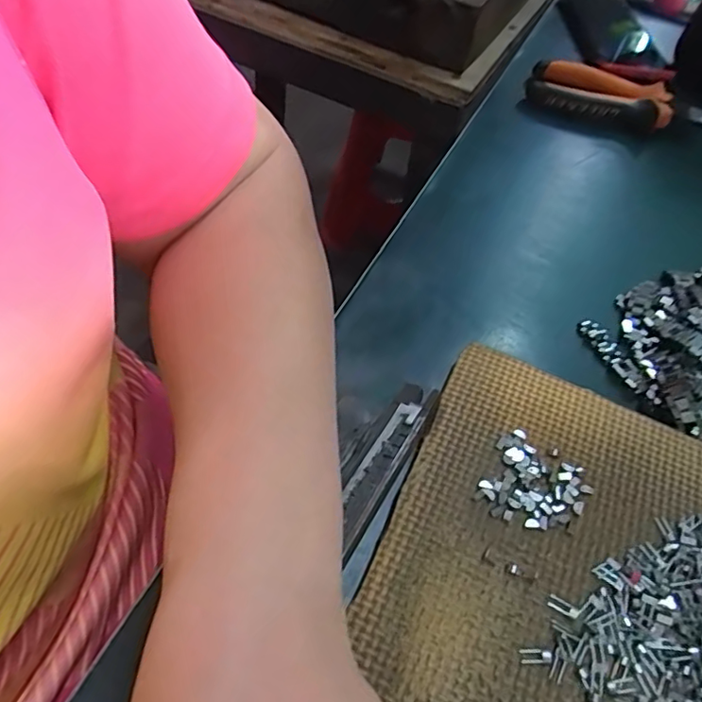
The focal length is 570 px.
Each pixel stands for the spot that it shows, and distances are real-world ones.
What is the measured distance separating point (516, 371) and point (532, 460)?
5.3cm

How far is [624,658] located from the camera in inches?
9.07

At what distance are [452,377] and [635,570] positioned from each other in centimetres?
12.0

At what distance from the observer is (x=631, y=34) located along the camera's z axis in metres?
0.70

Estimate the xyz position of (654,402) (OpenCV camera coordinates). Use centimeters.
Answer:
(16.4, 2.7, 30.8)

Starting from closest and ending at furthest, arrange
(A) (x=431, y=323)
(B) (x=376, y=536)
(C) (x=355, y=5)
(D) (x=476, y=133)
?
(B) (x=376, y=536), (A) (x=431, y=323), (D) (x=476, y=133), (C) (x=355, y=5)

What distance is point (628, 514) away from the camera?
270 millimetres

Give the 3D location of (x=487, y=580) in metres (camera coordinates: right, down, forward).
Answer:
(0.058, 0.098, 0.244)

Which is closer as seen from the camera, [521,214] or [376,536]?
[376,536]

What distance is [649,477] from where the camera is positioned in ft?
0.93

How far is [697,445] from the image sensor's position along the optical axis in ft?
0.98

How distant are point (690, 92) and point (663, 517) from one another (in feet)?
1.40

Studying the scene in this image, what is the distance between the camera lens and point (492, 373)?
30.5cm

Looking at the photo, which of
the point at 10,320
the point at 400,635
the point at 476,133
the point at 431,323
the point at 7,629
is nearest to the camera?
the point at 10,320

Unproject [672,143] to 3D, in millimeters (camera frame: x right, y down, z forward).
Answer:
(267, -173, 468)

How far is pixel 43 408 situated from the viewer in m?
0.16

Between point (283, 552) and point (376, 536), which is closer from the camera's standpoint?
point (283, 552)

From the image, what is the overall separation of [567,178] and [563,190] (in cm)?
1.8

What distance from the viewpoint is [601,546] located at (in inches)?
10.18

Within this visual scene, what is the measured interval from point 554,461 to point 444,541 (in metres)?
0.07

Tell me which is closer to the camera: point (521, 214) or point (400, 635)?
point (400, 635)

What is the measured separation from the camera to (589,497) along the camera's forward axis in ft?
0.89

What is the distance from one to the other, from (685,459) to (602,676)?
121mm
